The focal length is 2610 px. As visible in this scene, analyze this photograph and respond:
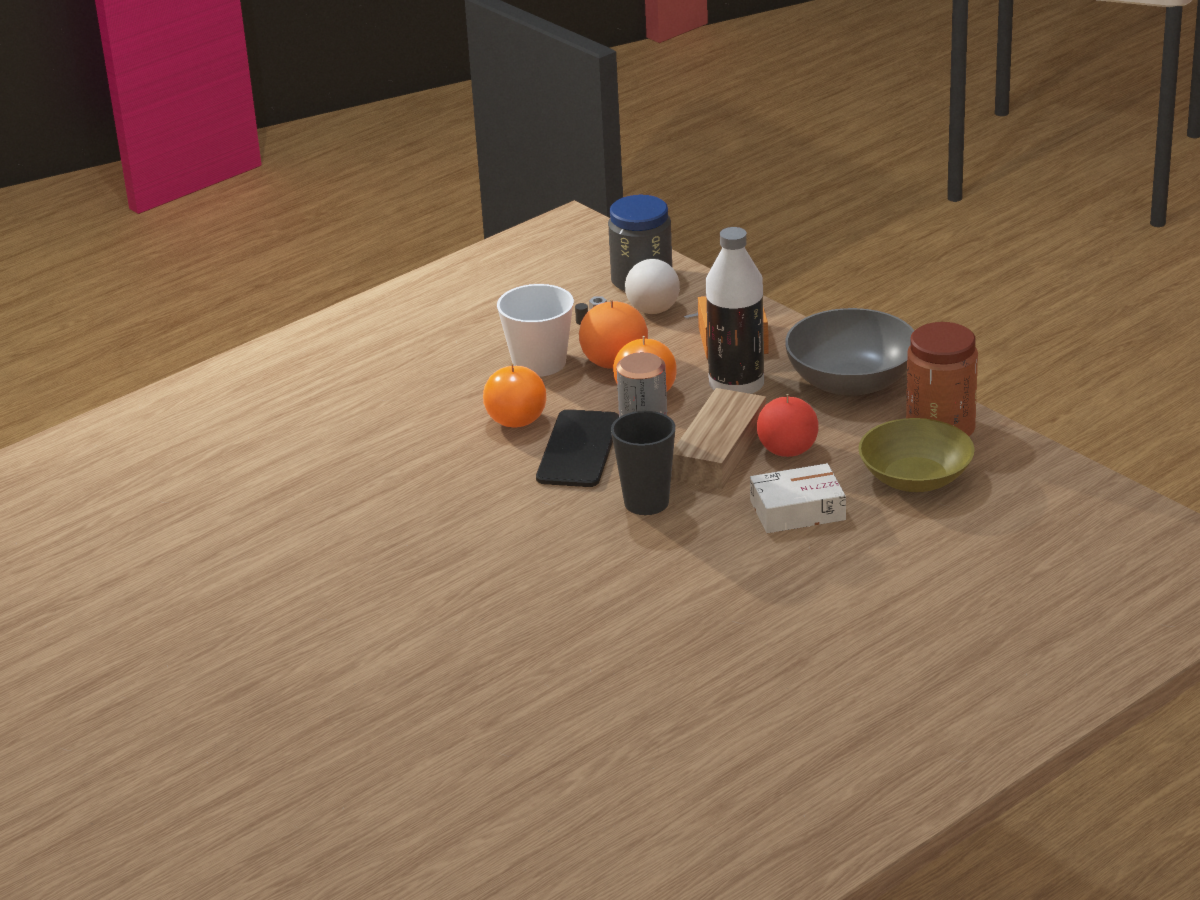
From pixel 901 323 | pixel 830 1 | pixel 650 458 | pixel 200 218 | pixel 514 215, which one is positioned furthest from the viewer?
pixel 830 1

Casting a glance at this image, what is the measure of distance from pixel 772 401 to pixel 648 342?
0.18 meters

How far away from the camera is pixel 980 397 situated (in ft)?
14.11

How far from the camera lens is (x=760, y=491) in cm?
279.0

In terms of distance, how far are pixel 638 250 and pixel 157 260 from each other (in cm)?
186.9

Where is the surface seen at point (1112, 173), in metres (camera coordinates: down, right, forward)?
(-0.525, 0.973, 4.952)

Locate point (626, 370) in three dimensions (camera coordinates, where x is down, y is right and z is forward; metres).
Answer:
(-0.086, 0.029, 2.818)

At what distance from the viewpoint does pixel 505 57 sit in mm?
4280

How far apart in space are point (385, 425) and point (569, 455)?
0.763ft

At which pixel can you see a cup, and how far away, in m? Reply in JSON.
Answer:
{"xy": [537, 326], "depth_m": 3.025}

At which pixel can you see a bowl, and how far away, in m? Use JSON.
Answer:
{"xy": [916, 453], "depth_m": 2.885}

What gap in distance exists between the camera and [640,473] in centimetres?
278.5

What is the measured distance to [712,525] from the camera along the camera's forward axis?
9.181 feet

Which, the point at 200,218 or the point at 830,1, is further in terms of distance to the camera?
the point at 830,1

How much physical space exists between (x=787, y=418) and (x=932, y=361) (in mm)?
170

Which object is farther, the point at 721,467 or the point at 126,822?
the point at 721,467

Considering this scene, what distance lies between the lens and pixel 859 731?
2.49 metres

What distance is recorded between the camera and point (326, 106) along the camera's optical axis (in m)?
5.34

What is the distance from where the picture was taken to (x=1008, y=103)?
5173mm
